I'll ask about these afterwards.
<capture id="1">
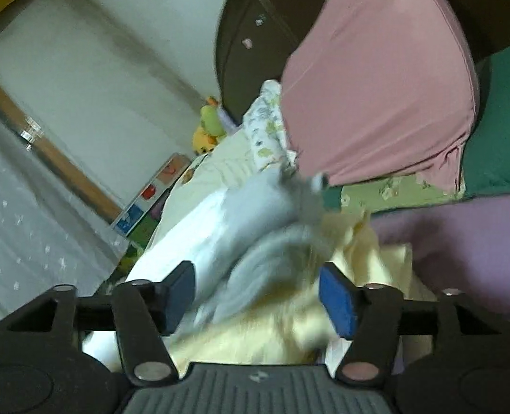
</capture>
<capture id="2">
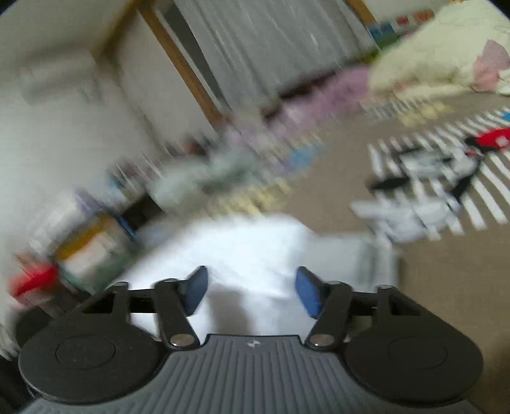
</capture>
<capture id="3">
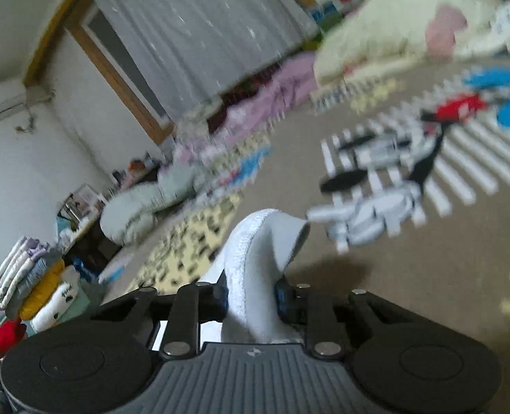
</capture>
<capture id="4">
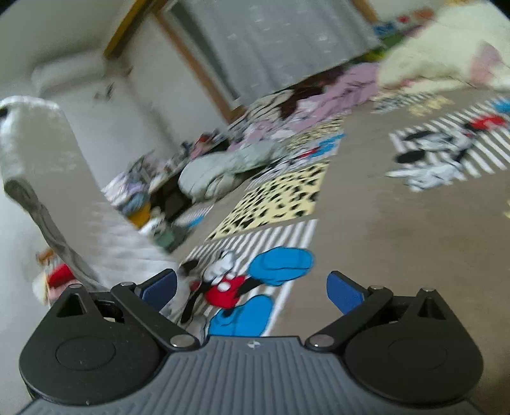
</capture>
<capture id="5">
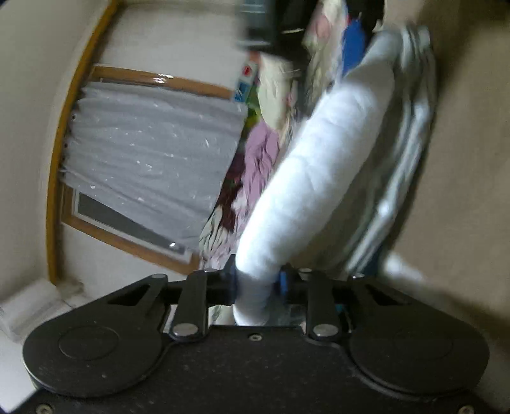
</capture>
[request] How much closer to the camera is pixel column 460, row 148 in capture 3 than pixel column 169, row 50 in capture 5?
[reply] 4.4 feet.
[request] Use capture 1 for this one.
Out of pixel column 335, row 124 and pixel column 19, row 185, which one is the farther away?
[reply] Pixel column 19, row 185.
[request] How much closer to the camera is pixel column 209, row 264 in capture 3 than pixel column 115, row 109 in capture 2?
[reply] 5.2 feet.
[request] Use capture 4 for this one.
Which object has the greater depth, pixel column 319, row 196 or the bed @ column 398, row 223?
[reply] Pixel column 319, row 196.
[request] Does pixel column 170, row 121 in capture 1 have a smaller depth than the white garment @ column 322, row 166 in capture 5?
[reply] No.
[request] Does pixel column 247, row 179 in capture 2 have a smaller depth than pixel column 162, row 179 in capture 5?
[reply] Yes.
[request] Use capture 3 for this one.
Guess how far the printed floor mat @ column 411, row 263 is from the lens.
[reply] 0.5 feet.
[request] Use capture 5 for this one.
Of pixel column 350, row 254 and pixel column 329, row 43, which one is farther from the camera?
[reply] Pixel column 329, row 43.
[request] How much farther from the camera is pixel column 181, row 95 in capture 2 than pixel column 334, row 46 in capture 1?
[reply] 4.4 feet.
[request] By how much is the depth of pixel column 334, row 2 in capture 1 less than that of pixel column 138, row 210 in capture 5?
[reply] 3.9 feet.
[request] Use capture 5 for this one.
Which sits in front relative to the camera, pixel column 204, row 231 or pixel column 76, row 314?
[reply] Pixel column 76, row 314.
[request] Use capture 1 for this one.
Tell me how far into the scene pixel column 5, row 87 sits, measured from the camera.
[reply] 5.0 feet.
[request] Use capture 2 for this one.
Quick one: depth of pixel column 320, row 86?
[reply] 4.4 feet.
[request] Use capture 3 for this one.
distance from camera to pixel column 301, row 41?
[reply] 4.0 feet.
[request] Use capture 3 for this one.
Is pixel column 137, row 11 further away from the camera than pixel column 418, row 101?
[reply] Yes.
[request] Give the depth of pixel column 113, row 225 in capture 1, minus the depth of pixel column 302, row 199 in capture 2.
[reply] 4.3 feet.
